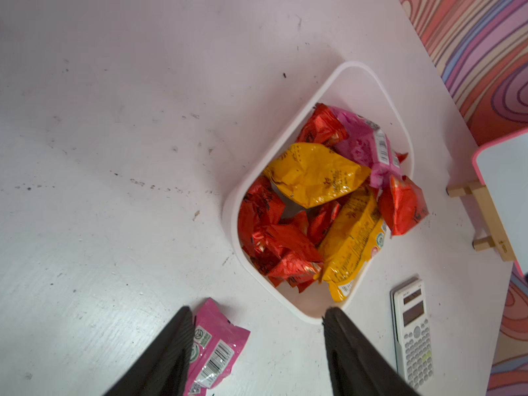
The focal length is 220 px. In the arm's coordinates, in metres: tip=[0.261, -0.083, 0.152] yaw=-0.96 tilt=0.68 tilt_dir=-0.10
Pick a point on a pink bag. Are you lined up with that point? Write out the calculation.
Pink bag: pixel (221, 339)
Going straight down, the gripper lands at: (191, 253)
Offset right in the image ≈ 0.021 m
Offset up in the image ≈ -0.069 m
Image right, in the arm's axes = (cos(yaw), sin(yaw)) = (cos(-0.96), sin(-0.96)) = (0.574, -0.819)
Image up, in the arm's axes = (-sin(yaw), cos(yaw)) = (0.819, 0.574)
Move = offset right × image right + offset up × image up = 0.021 × (0.574, -0.819) + (-0.069) × (0.819, 0.574) = (-0.044, -0.057) m
Target = tip + move = (0.261, -0.083) + (-0.044, -0.057) = (0.217, -0.140) m
Distance to move = √((-0.044)² + (-0.057)²) = 0.072 m
Lined up (within 0.02 m)? 0.072 ≥ 0.02, so no
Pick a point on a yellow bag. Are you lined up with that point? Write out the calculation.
Yellow bag: pixel (355, 238)
Going straight down, the gripper lands at: (191, 253)
Offset right in the image ≈ 0.140 m
Offset up in the image ≈ 0.015 m
Image right, in the arm's axes = (cos(yaw), sin(yaw)) = (cos(-0.96), sin(-0.96)) = (0.574, -0.819)
Image up, in the arm's axes = (-sin(yaw), cos(yaw)) = (0.819, 0.574)
Move = offset right × image right + offset up × image up = 0.140 × (0.574, -0.819) + 0.015 × (0.819, 0.574) = (0.093, -0.106) m
Target = tip + move = (0.261, -0.083) + (0.093, -0.106) = (0.354, -0.189) m
Distance to move = √(0.093² + (-0.106)²) = 0.141 m
Lined up (within 0.02 m)? 0.141 ≥ 0.02, so no
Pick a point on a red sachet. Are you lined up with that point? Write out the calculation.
Red sachet: pixel (401, 201)
Going straight down, the gripper lands at: (191, 253)
Offset right in the image ≈ 0.171 m
Offset up in the image ≈ 0.049 m
Image right, in the arm's axes = (cos(yaw), sin(yaw)) = (cos(-0.96), sin(-0.96)) = (0.574, -0.819)
Image up, in the arm's axes = (-sin(yaw), cos(yaw)) = (0.819, 0.574)
Move = offset right × image right + offset up × image up = 0.171 × (0.574, -0.819) + 0.049 × (0.819, 0.574) = (0.138, -0.112) m
Target = tip + move = (0.261, -0.083) + (0.138, -0.112) = (0.399, -0.195) m
Distance to move = √(0.138² + (-0.112)²) = 0.178 m
Lined up (within 0.02 m)? 0.178 ≥ 0.02, so no
